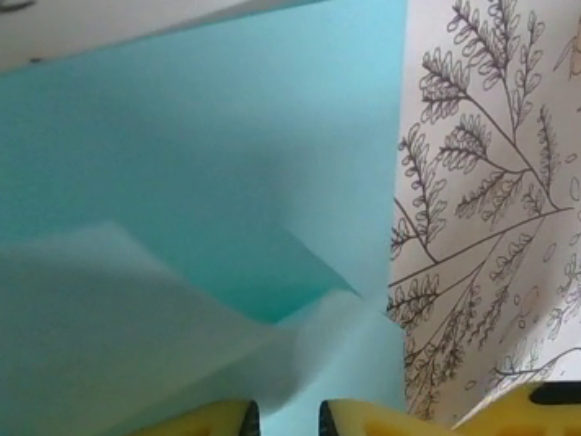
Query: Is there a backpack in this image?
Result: No
